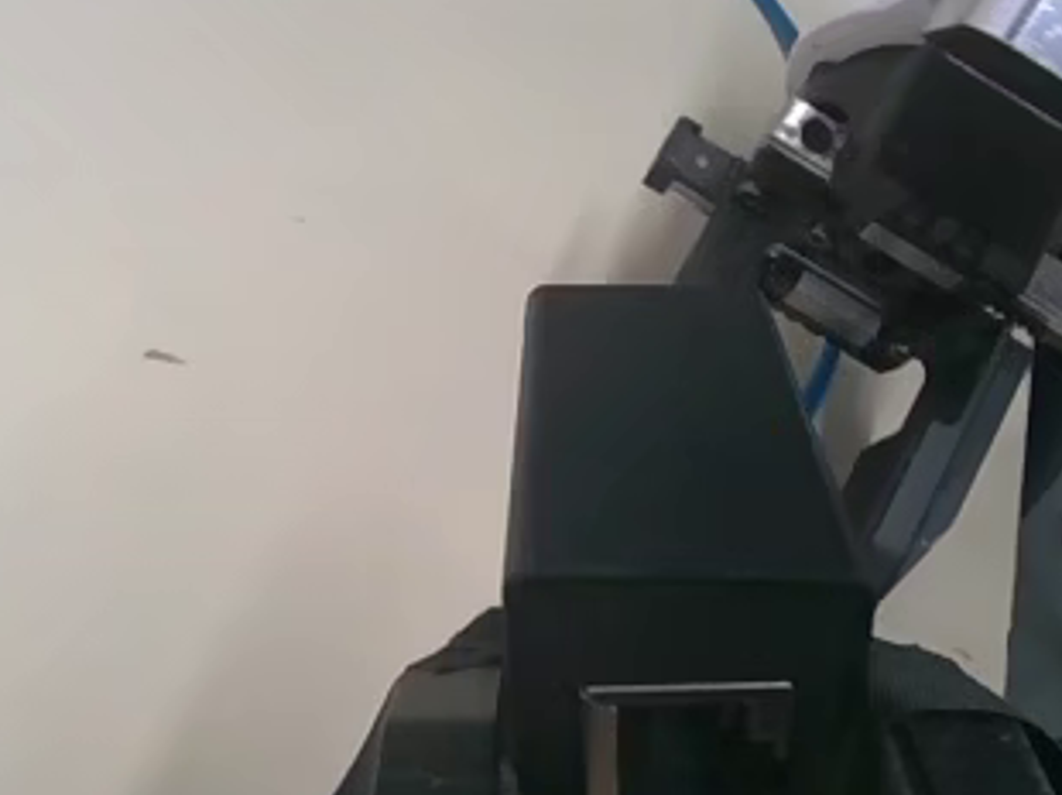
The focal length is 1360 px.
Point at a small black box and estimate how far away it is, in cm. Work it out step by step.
Location: (683, 752)
Edges: (516, 767), (845, 777)
Apparent size = sqrt((845 - 516)^2 + (777 - 767)^2) = 329 px
Actual size: about 1.8 cm
Depth = focal length * actual size / apparent size = 1360 * 1.8 / 329 = 7.4 cm
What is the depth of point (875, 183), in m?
0.215
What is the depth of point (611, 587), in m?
0.073
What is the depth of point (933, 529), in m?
0.219
